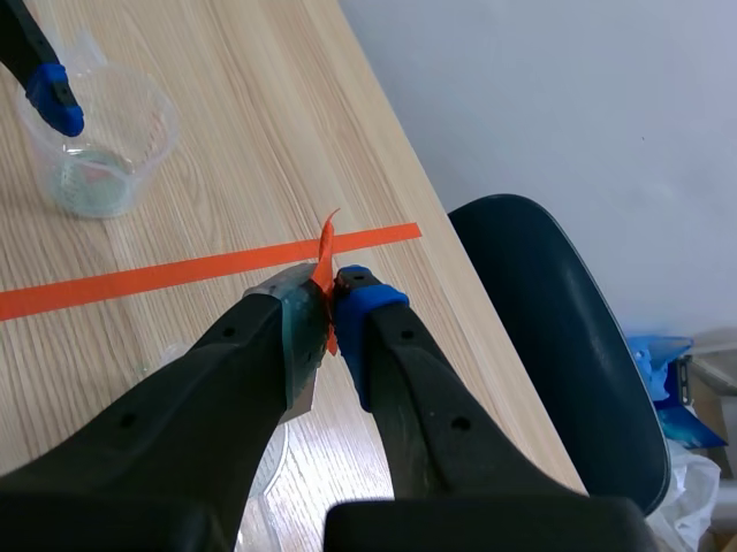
<question>Say how far the spot at column 415, row 115 is from the spot at column 142, row 327. Measure in cm.</question>
<answer>83.6</answer>
<question>What's the z-distance of the spot at column 177, row 54 from the camera in cm?</question>
<answer>46.1</answer>
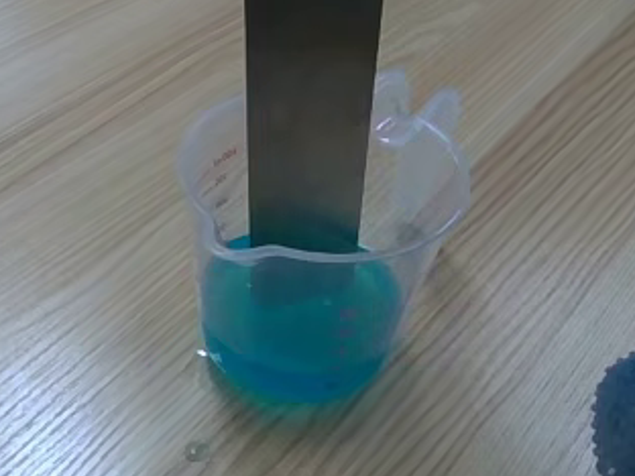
<question>Say how far the spot at column 171, row 72 is from the spot at column 536, row 7. Measure in cm.</question>
<answer>24.8</answer>
<question>What's the z-distance of the spot at column 273, row 257 from the camera in cm?</question>
<answer>24.2</answer>
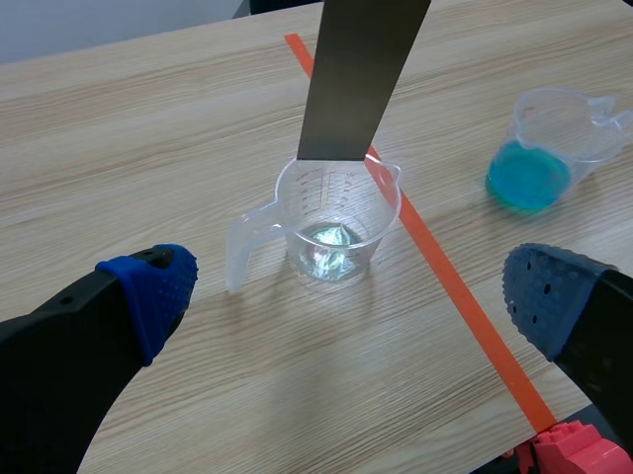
<question>Say how far the spot at column 210, row 139 is from the spot at column 335, row 213. Measure in cm.</question>
<answer>16.9</answer>
<question>What's the z-distance of the spot at column 210, row 139 from the camera in cm?</question>
<answer>42.5</answer>
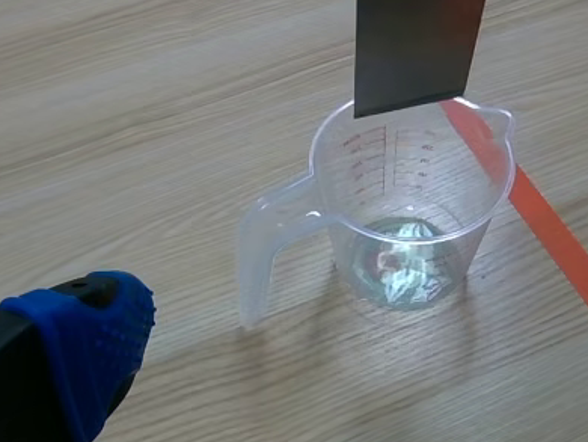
<question>Say how far the spot at column 269, row 2 is from the spot at column 321, row 195. Measure in cm.</question>
<answer>27.6</answer>
<question>What's the z-distance of the spot at column 321, row 195 from the camera in cm?</question>
<answer>27.7</answer>
